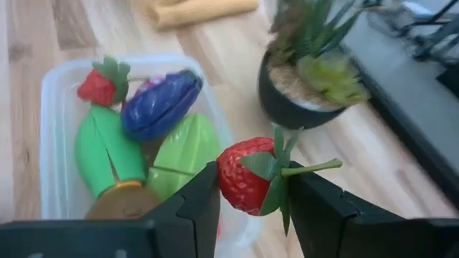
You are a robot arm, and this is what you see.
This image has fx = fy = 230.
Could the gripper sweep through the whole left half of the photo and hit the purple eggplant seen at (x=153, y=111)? yes
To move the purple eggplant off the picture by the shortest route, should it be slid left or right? left
